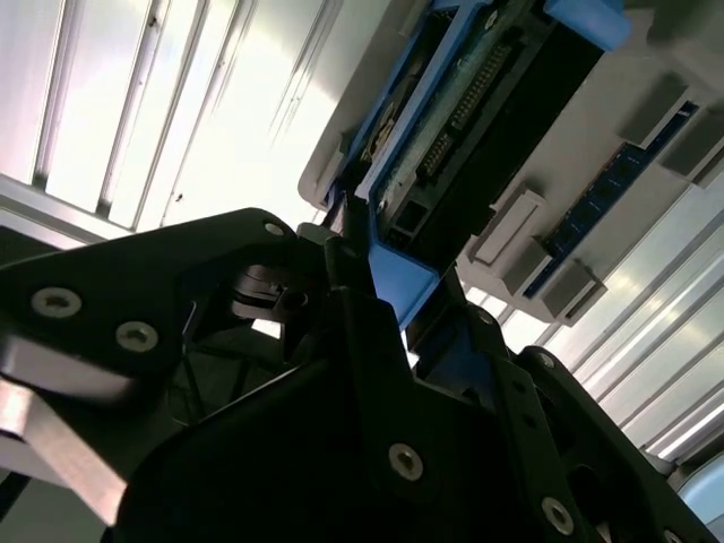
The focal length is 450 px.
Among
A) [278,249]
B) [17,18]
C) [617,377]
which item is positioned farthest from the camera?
[617,377]

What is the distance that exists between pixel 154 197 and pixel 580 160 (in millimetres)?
264

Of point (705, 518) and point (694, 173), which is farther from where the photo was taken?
point (705, 518)

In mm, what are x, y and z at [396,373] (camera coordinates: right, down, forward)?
(6, 18, 78)

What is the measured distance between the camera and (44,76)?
250 millimetres

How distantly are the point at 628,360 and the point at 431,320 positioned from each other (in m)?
0.292

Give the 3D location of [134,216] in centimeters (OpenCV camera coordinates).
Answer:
(-14.7, -3.4, 29.1)

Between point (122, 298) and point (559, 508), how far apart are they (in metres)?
0.075

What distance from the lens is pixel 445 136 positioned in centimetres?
11.3

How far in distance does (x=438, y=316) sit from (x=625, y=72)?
203 millimetres

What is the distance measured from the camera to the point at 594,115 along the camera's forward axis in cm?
25.3

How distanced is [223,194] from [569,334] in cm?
26.9

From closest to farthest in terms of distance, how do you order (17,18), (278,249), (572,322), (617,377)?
(278,249) → (17,18) → (572,322) → (617,377)

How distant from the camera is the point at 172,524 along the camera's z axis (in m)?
0.051

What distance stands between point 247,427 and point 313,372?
18 millimetres

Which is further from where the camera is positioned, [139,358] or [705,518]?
[705,518]

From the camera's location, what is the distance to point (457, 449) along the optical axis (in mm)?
78

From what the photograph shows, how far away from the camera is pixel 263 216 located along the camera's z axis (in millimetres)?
109

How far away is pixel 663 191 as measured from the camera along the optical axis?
0.278 m

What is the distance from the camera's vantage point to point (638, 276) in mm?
315

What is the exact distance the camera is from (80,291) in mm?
67

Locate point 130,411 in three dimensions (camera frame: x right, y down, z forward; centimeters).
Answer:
(-3.2, 2.0, 6.3)

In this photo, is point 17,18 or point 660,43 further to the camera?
point 17,18
